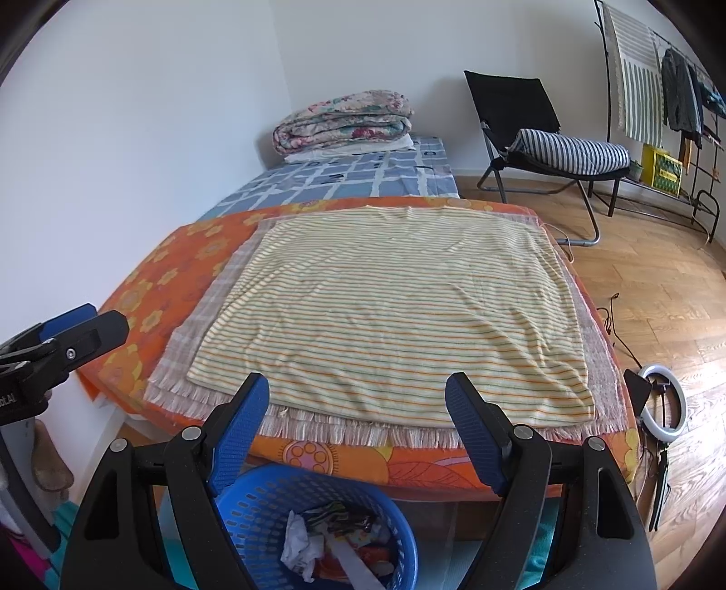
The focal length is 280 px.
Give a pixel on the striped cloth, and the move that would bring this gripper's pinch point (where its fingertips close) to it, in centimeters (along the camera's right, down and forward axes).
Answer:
(390, 318), offset (4.2, -1.5, 22.8)

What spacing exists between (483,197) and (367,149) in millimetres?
700

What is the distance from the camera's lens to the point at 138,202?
27.79 inches

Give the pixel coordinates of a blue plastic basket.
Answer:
[259,503]

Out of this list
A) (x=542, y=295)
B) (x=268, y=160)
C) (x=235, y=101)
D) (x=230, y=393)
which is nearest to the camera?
(x=230, y=393)

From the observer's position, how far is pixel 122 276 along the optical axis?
2.235 feet

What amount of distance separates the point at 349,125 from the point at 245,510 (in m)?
1.51

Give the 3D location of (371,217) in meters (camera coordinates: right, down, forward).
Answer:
(0.031, -0.181, 0.579)

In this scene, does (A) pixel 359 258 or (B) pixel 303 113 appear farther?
(B) pixel 303 113

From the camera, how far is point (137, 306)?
0.53 meters

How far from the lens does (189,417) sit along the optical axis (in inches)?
11.30

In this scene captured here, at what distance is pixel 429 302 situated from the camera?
1.214 feet

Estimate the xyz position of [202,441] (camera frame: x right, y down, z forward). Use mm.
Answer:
(-48, 43, 68)

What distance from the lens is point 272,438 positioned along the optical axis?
0.860 ft

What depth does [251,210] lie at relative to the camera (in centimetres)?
80.3

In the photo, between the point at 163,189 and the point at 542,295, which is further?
the point at 163,189

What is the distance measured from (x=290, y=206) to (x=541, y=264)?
0.66m

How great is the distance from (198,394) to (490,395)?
0.35 m

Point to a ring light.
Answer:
[663, 400]

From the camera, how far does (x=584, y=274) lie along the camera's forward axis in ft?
2.64
